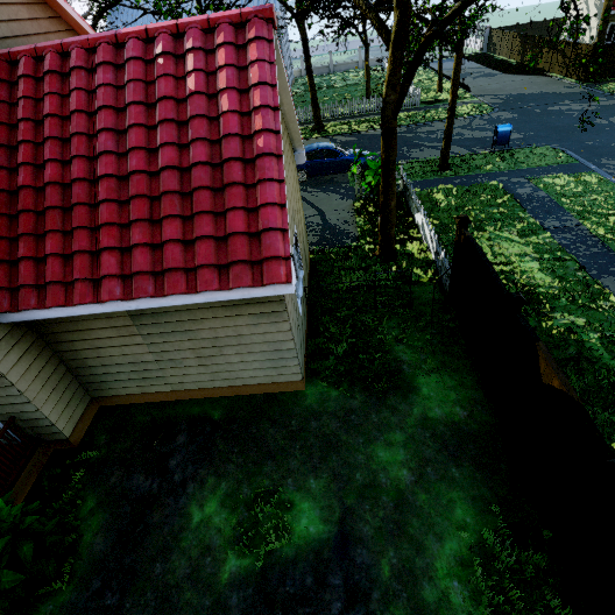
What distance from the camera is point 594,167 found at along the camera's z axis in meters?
16.1

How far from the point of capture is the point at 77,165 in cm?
665

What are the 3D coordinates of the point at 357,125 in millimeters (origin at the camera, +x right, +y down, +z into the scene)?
(3478, -12605, 26514)

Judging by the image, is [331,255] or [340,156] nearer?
[331,255]

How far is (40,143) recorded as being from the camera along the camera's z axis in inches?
273

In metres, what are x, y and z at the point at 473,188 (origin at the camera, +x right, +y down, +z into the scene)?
(7.00, -4.99, 15.79)

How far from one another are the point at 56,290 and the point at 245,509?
4972mm

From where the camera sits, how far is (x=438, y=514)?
5.86 metres

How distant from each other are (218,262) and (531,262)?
9567 mm

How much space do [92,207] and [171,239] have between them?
1.64m

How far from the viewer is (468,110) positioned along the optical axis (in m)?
25.5

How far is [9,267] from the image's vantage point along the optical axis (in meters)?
6.63

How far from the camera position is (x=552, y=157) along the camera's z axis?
1732cm

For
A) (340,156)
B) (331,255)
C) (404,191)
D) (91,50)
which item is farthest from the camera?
(340,156)

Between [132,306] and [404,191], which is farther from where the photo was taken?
[404,191]

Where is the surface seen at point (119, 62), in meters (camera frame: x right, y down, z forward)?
(-3.33, -4.34, 6.95)

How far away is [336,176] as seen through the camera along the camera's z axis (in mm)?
19402

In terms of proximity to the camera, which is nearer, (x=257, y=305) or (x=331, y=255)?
(x=257, y=305)

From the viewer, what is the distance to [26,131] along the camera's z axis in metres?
6.88

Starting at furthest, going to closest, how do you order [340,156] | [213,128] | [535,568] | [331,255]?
[340,156]
[331,255]
[213,128]
[535,568]

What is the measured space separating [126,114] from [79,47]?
1.62 metres

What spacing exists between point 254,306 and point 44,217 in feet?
12.9

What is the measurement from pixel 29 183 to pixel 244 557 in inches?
288
